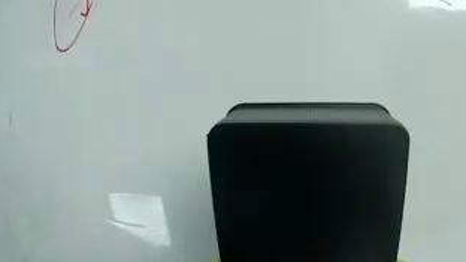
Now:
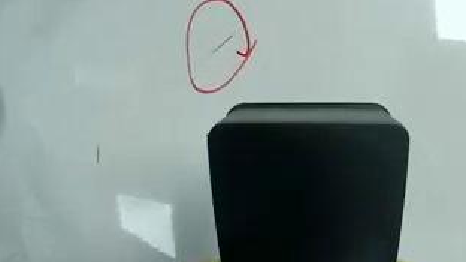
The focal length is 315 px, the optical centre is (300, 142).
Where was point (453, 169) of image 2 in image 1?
[251, 80]
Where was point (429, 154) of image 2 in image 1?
[223, 68]
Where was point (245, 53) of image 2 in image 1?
[85, 13]
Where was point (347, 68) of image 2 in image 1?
[148, 4]
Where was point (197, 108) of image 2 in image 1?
[59, 65]
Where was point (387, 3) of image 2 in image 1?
out of view
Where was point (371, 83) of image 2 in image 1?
[166, 11]
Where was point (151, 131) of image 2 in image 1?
[36, 91]
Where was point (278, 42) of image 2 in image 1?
out of view
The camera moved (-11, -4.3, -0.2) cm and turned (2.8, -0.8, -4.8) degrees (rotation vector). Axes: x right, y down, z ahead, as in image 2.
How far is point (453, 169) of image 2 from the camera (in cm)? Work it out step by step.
Same point in image 1: (251, 80)
Lens distortion: too large to triangulate
Estimated depth ≈ 16.7 cm
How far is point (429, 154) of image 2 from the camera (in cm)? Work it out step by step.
Same point in image 1: (223, 68)
Lens distortion: too large to triangulate
Estimated depth ≈ 16.9 cm
